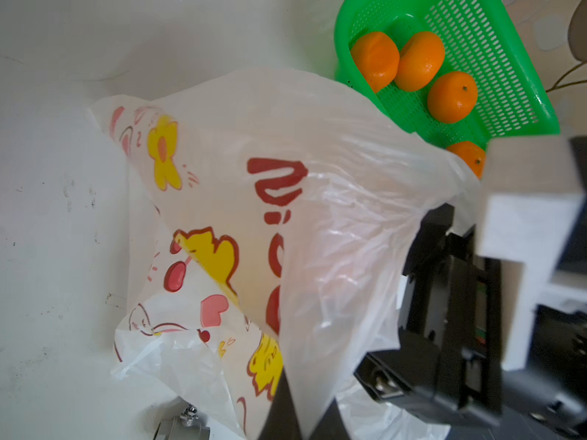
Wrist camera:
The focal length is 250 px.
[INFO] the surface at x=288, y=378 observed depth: 73 mm
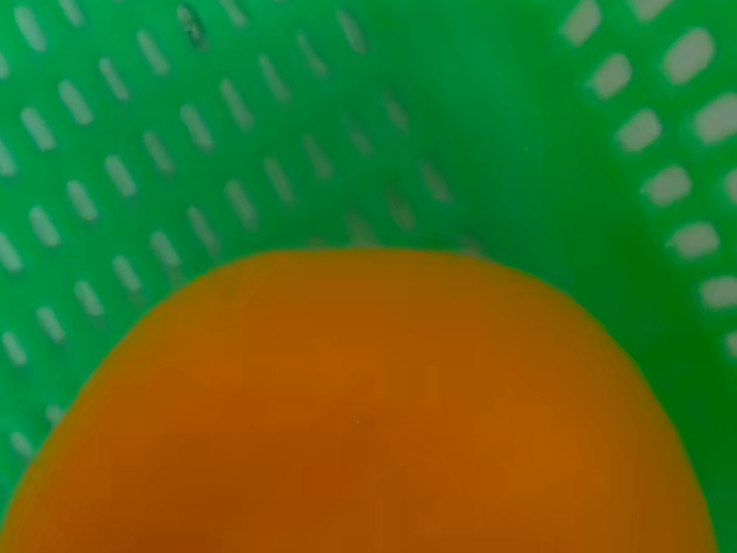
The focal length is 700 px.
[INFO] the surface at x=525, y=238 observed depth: 103 mm
